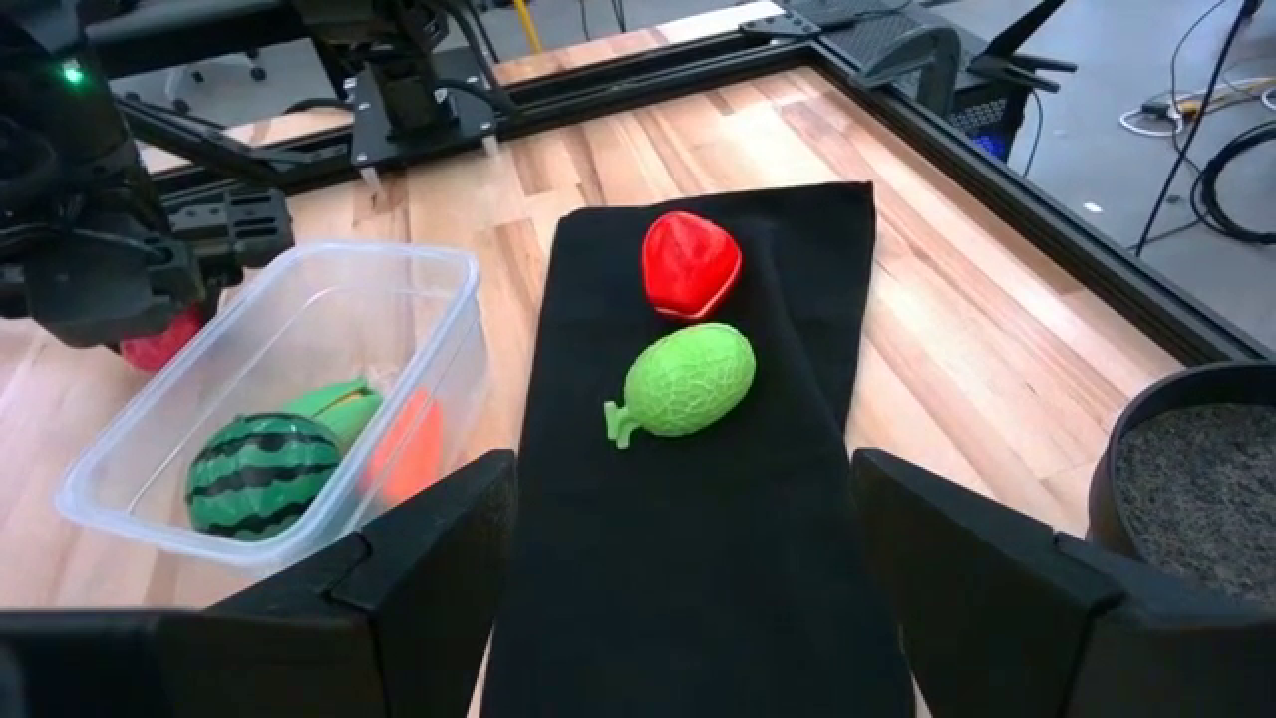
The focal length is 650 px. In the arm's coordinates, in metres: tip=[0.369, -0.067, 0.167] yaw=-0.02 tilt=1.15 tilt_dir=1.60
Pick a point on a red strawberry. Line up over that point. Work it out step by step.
Red strawberry: pixel (690, 262)
Going straight down, the gripper lands: below the image
Offset right in the image ≈ 0.004 m
Offset up in the image ≈ 0.236 m
Image right, in the arm's axes = (cos(yaw), sin(yaw)) = (cos(-0.02), sin(-0.02)) = (1.000, -0.020)
Image up, in the arm's axes = (-sin(yaw), cos(yaw)) = (0.020, 1.000)
Move = offset right * image right + offset up * image up = 0.004 * (1.000, -0.020) + 0.236 * (0.020, 1.000) = (0.009, 0.236) m
Target = tip + move = (0.369, -0.067) + (0.009, 0.236) = (0.378, 0.169) m
Distance to move = sqrt(0.009^2 + 0.236^2) = 0.236 m
Lined up before moving (within 0.02 m)? 0.236 >= 0.02, so no
